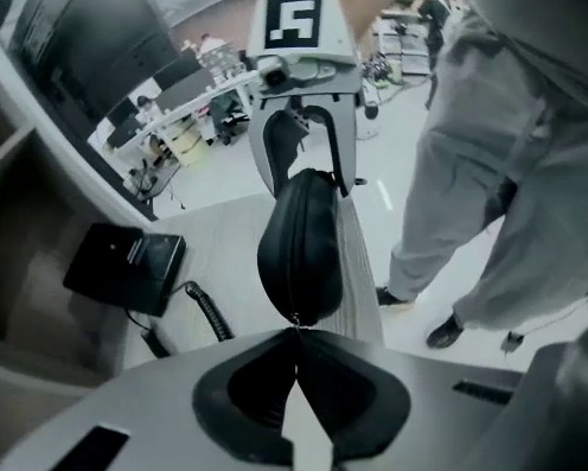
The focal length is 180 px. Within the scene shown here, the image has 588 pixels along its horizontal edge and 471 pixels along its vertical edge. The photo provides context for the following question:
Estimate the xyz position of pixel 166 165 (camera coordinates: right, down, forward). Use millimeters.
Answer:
(-2171, -1215, 2562)

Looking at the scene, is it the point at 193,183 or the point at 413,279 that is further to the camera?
the point at 193,183

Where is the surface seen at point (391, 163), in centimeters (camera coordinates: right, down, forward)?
(86.7, -64.9, 141.5)

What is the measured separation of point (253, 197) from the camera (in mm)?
286

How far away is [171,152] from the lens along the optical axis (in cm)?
261.8

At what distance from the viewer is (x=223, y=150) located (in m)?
2.315

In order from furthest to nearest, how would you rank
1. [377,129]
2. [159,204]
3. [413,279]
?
[159,204] > [377,129] > [413,279]

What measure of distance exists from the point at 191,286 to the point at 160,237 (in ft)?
0.330

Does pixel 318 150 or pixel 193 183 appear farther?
pixel 193 183

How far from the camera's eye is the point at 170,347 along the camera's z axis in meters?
0.166

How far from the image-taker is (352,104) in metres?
0.136

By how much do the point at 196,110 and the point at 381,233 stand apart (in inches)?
116.17

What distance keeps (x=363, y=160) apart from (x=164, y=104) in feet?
7.648

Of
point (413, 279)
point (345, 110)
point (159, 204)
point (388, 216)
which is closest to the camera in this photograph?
point (345, 110)

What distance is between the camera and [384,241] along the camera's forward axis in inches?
41.84

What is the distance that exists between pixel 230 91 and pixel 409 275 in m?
2.712

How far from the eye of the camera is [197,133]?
2275 mm

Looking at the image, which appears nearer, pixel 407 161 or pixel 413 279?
pixel 413 279

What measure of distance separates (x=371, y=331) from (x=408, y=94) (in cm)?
364.3

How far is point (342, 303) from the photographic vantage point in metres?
0.162

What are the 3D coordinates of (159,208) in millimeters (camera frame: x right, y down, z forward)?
(-1740, -366, 1976)

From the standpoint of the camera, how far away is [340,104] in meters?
0.138

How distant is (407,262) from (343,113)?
21.22 inches
